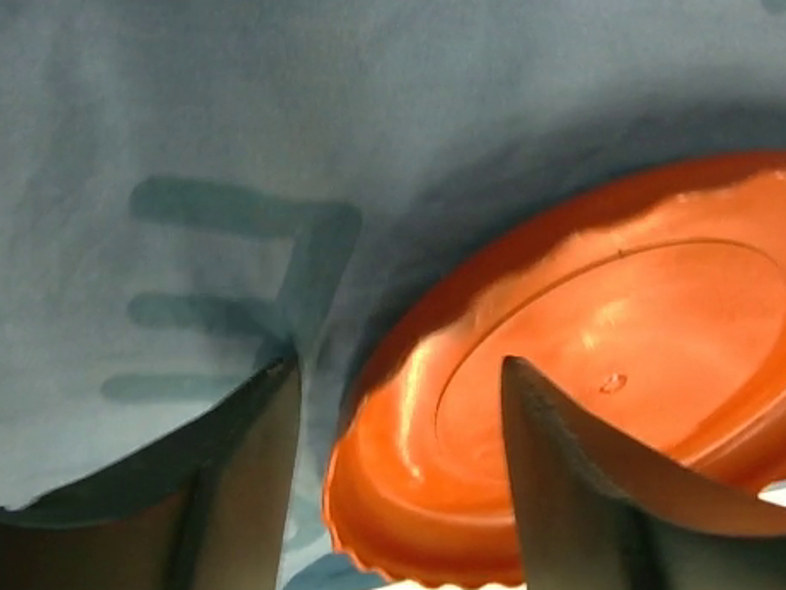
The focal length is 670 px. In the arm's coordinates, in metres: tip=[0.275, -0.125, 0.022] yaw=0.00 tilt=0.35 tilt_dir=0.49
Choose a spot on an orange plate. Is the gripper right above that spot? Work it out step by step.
Orange plate: at (728, 304)
Going straight down, the gripper lands at: (398, 374)
Offset right in the image ≈ 0.094 m
Offset up in the image ≈ -0.008 m (measured in the arm's xy plane; from this camera angle, the point appears above the landing spot)
Image right, in the arm's axes = (cos(yaw), sin(yaw)) = (cos(0.00), sin(0.00)) = (1.000, 0.000)
Image up, in the arm's axes = (-sin(yaw), cos(yaw)) = (0.000, 1.000)
Move = offset right * image right + offset up * image up = 0.094 * (1.000, 0.000) + (-0.008) * (0.000, 1.000) = (0.094, -0.008) m
Target = tip + move = (0.275, -0.125) + (0.094, -0.008) = (0.369, -0.133) m
Distance to move = sqrt(0.094^2 + (-0.008)^2) = 0.094 m
Lined up (within 0.02 m)? 0.094 >= 0.02, so no
